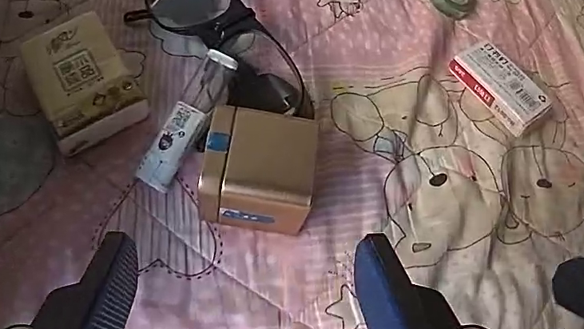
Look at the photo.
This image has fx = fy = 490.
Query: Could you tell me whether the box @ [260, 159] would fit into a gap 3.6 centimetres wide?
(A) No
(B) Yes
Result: A
